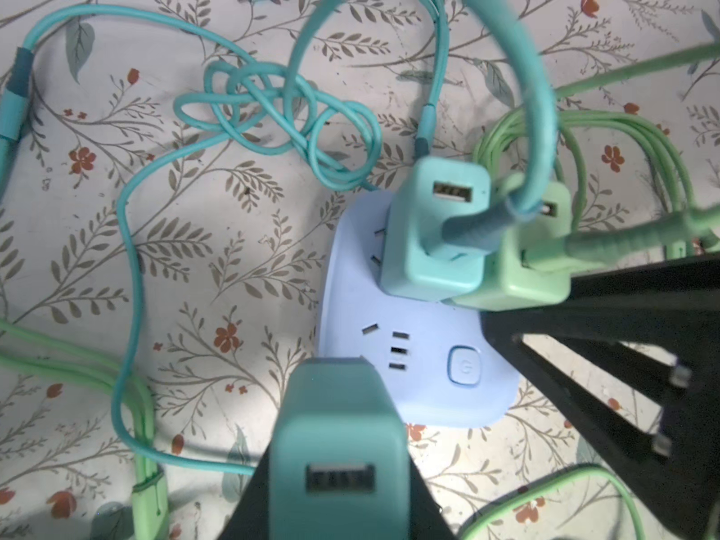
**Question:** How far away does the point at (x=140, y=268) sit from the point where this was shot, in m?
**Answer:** 0.144

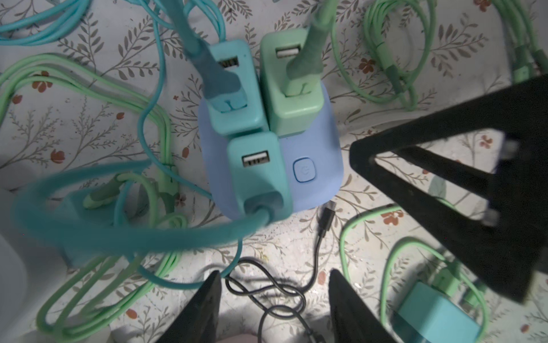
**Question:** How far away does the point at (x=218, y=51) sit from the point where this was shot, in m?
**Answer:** 0.090

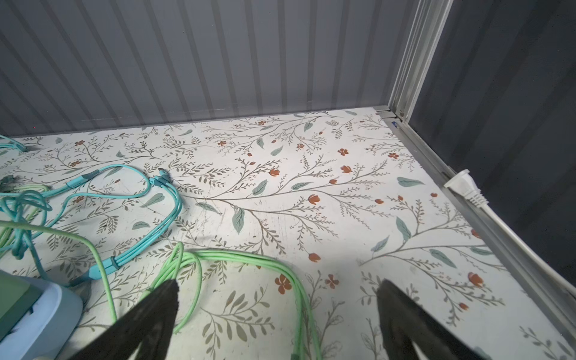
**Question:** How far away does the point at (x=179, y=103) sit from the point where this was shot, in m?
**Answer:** 0.456

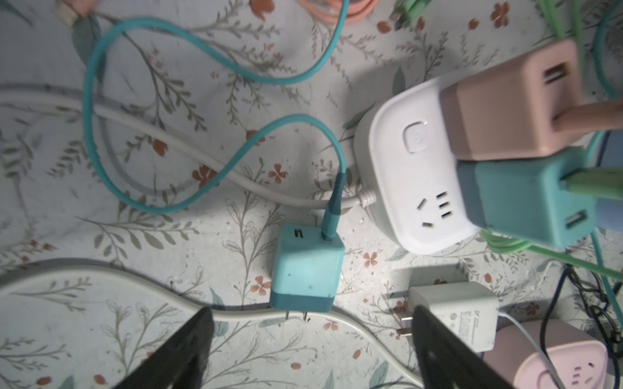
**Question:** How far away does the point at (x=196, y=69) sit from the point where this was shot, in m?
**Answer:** 0.132

